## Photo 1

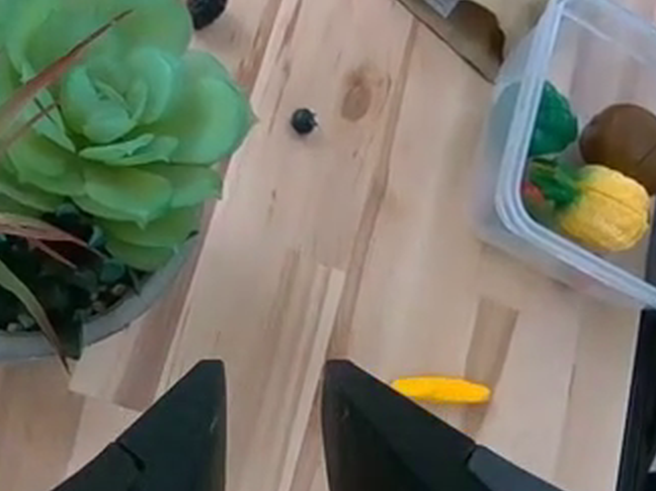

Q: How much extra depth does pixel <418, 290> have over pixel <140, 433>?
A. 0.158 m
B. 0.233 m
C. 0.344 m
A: C.
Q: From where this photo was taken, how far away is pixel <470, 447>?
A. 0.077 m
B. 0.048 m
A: A.
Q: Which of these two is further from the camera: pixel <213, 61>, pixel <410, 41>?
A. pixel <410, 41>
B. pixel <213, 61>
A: A.
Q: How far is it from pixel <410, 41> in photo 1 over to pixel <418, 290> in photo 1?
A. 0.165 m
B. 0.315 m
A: A.
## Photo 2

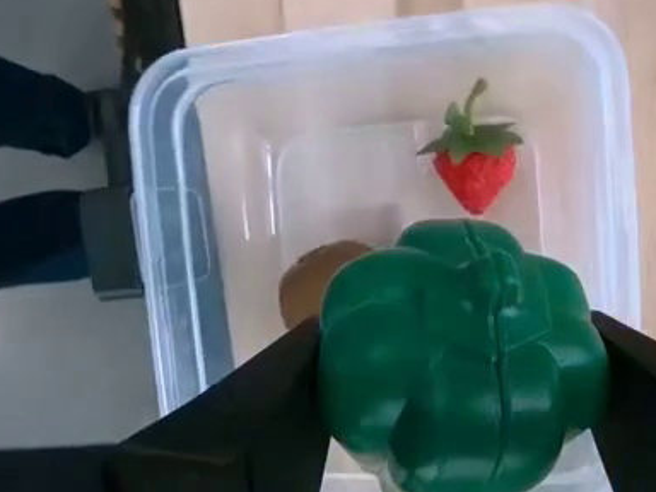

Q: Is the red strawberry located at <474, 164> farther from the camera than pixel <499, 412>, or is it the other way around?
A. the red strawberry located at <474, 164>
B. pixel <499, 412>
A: A.
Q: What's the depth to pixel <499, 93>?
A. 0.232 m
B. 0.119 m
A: A.
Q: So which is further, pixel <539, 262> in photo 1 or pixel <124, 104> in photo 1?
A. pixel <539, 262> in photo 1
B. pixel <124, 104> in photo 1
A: A.
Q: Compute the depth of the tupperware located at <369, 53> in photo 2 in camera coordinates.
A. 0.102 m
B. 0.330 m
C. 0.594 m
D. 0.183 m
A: D.
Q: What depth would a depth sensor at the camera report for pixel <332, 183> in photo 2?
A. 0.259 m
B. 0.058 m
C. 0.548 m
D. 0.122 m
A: A.
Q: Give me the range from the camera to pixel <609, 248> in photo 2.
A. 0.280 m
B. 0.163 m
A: B.
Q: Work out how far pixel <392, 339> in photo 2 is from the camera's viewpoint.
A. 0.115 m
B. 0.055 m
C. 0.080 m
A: C.
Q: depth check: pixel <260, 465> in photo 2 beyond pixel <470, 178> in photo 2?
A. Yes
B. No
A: B.
